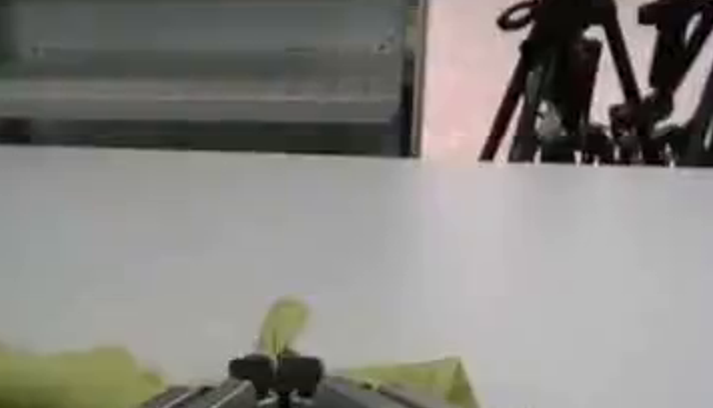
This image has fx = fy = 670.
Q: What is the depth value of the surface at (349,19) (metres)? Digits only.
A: 1.35
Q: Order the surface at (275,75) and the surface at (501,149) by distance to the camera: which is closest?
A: surface at (275,75)
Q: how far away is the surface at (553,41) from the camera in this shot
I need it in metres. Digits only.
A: 1.09
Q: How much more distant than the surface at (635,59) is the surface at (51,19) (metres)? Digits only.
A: 0.20
